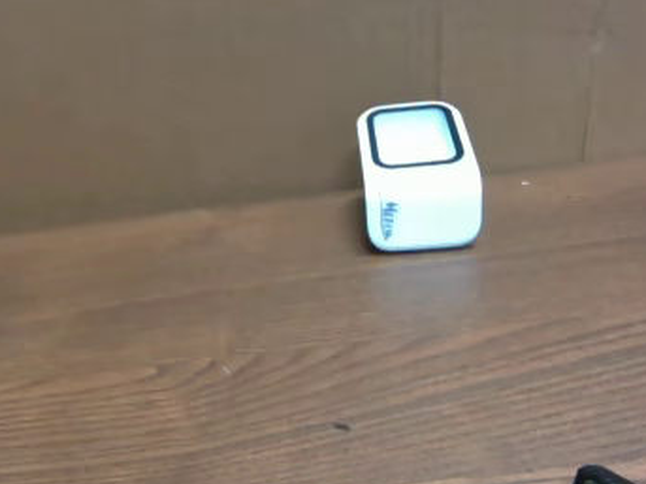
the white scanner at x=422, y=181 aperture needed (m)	0.09
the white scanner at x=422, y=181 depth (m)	0.47
